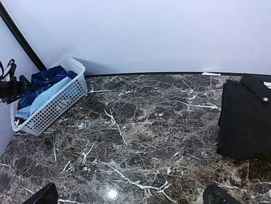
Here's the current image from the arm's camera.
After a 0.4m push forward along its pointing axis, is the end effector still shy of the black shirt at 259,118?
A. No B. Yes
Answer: A
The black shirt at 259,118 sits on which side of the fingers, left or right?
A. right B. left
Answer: A
